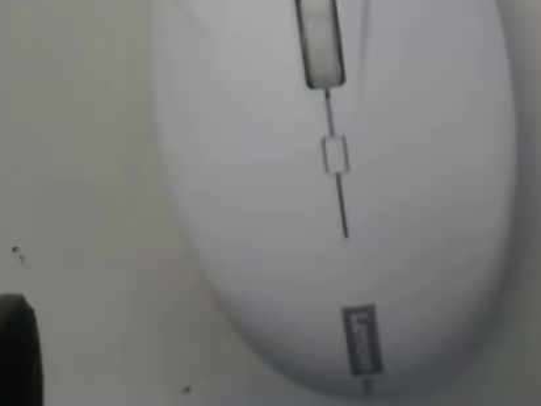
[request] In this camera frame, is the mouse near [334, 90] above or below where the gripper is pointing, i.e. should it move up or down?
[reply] up
